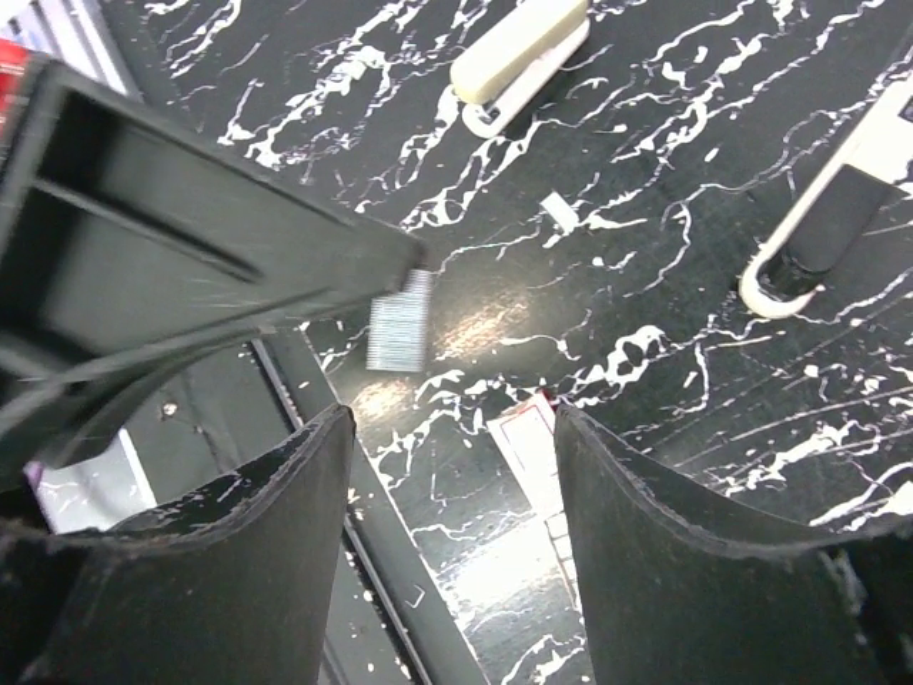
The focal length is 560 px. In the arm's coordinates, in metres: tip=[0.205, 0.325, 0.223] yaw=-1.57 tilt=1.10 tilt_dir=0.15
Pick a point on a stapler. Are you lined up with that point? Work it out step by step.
Stapler: at (495, 77)
Spot straight below the gripper: (552, 447)
Offset right in the image: about -0.019 m
Offset up in the image: about 0.219 m
Image right, in the arm's axes = (cos(yaw), sin(yaw)) = (cos(-1.57), sin(-1.57)) = (0.001, -1.000)
Image up, in the arm's axes = (-sin(yaw), cos(yaw)) = (1.000, 0.001)
Move = offset right * image right + offset up * image up = -0.019 * (0.001, -1.000) + 0.219 * (1.000, 0.001) = (0.219, 0.019) m
New position = tip + move = (0.205, 0.325) + (0.219, 0.019) = (0.424, 0.344) m
Distance to move = sqrt(0.219^2 + 0.019^2) = 0.220 m
Lined up (within 0.02 m)? 0.220 >= 0.02, so no
